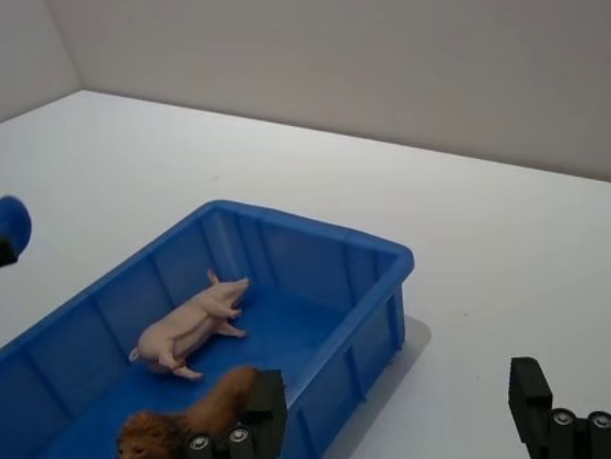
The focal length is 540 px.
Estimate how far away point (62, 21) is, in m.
0.81
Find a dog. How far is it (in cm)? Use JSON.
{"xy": [144, 454], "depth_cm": 22.8}
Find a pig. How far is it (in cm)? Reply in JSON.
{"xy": [174, 336], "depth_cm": 35.5}
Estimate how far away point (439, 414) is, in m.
0.33
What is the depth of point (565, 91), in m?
0.48
